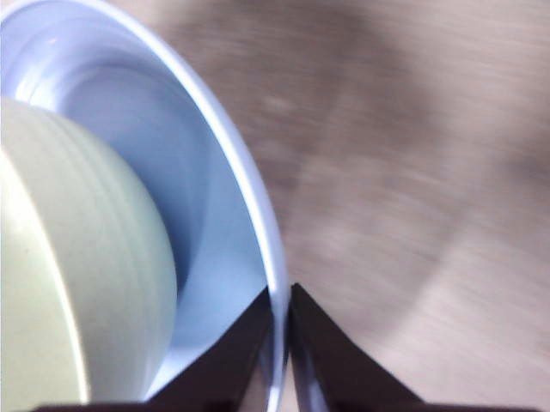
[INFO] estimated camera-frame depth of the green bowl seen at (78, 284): 89mm.
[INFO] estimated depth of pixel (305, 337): 89mm.
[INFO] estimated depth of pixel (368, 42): 161mm.
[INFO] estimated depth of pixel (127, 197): 112mm.
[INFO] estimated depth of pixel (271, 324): 100mm.
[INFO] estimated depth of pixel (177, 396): 68mm.
